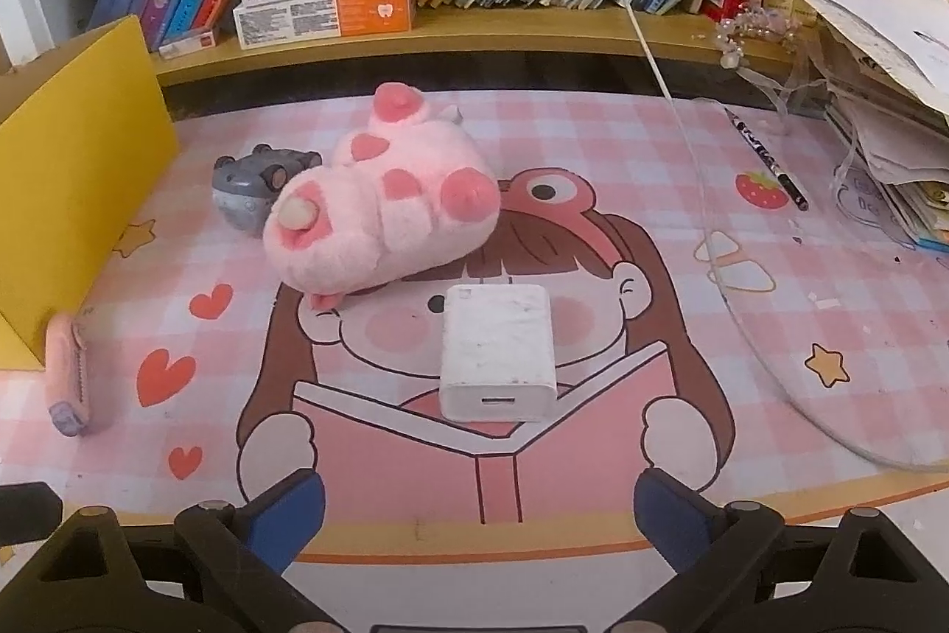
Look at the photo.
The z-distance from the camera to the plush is 0.218 m.
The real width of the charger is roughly 0.042 m.
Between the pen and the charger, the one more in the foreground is the charger.
